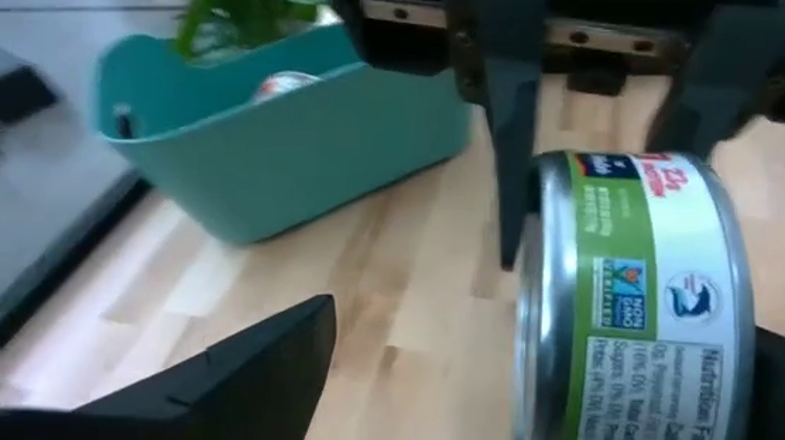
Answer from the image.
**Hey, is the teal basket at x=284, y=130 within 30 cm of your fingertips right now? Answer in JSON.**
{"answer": true}

